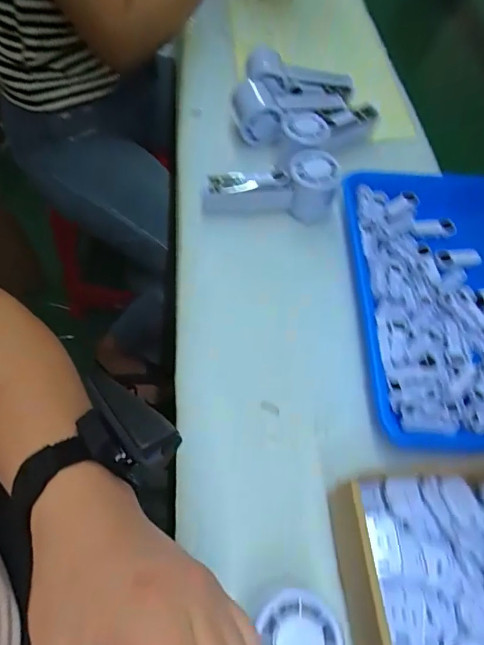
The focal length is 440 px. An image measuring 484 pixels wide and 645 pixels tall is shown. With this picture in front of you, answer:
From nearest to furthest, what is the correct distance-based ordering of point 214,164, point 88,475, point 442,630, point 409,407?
1. point 88,475
2. point 442,630
3. point 409,407
4. point 214,164

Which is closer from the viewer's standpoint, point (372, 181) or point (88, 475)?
point (88, 475)

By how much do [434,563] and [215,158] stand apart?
551 millimetres

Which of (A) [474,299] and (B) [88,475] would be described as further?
(A) [474,299]

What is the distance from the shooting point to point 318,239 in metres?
0.517

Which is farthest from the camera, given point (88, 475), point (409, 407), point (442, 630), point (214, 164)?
point (214, 164)

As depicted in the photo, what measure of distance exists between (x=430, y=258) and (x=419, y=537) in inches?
11.45

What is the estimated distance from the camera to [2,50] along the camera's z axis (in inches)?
27.12

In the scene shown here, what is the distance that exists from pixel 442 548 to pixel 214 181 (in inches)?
15.79

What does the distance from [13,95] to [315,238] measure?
0.575m

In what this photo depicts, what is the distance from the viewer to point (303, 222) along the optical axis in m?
0.514

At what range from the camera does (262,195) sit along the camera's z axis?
1.598 feet

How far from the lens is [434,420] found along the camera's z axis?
0.389 metres

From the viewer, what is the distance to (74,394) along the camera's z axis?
1.044 ft

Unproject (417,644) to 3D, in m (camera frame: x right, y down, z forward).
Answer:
(0.120, 0.220, 0.302)

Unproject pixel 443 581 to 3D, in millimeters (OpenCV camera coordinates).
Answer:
(147, 189, 323)

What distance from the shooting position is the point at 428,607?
0.319 meters

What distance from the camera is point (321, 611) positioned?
11.07 inches

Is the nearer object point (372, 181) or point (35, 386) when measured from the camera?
point (35, 386)

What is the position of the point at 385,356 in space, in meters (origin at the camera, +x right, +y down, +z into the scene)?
(0.139, 0.033, 0.430)

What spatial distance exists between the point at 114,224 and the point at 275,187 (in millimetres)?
419

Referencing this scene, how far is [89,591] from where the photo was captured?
0.195 meters

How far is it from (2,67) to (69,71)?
4.20 inches
